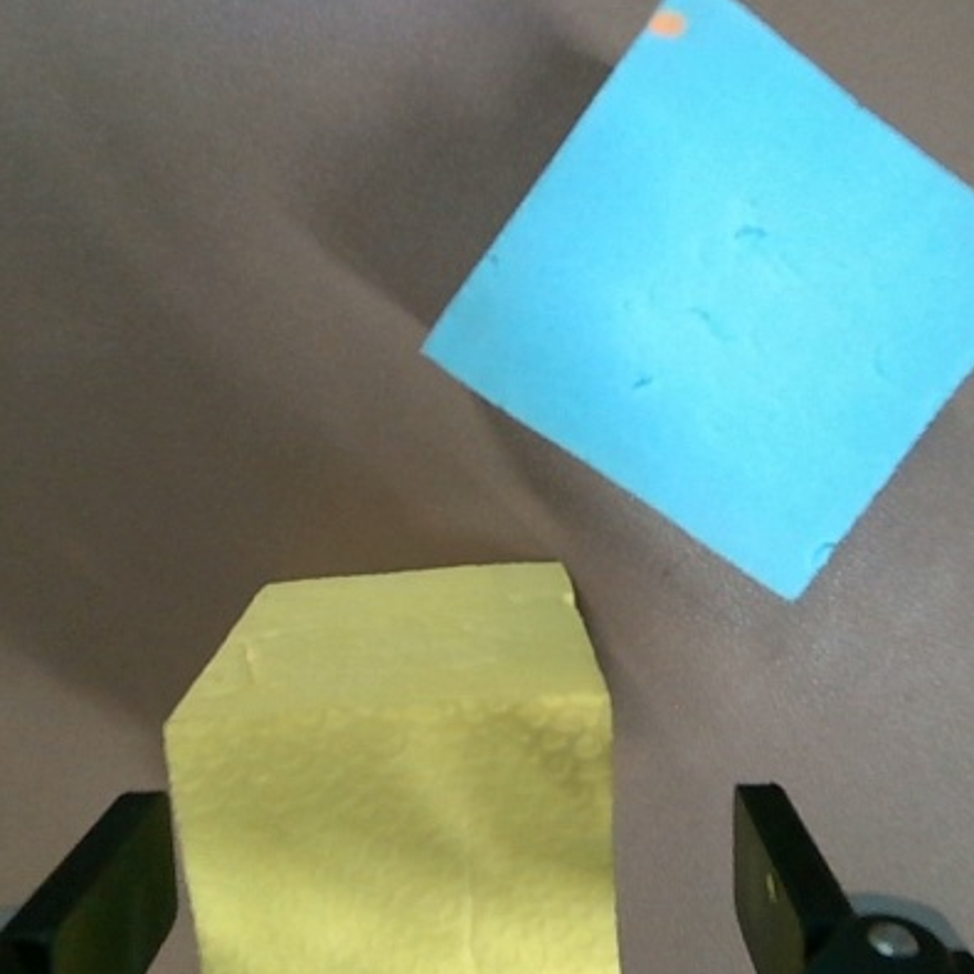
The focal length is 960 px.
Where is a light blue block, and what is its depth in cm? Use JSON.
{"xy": [740, 289], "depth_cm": 12.3}
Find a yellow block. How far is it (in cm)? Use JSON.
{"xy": [390, 745], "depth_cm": 12.6}
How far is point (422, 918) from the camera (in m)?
0.13
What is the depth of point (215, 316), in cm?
17.4
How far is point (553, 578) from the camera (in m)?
0.18
